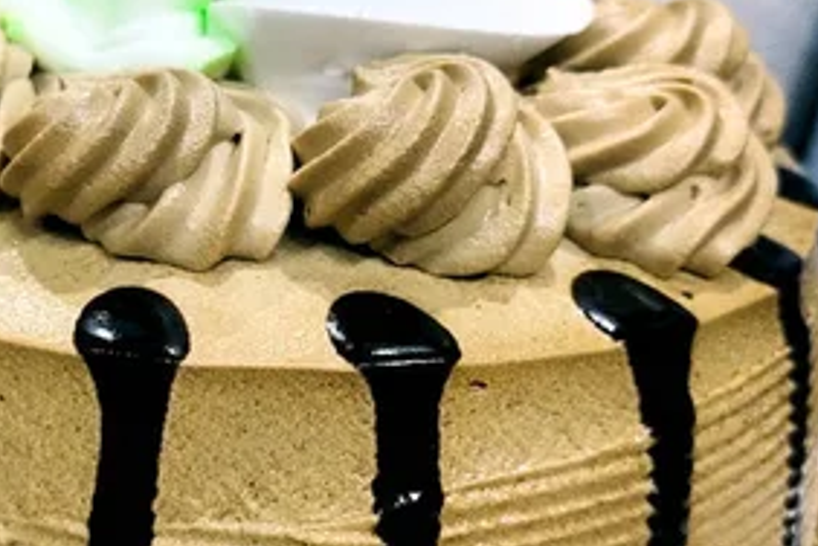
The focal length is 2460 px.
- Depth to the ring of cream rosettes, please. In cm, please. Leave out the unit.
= 38.5
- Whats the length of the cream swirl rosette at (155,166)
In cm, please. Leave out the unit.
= 4.4
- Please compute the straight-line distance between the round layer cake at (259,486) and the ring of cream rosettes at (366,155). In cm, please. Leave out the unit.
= 5.5
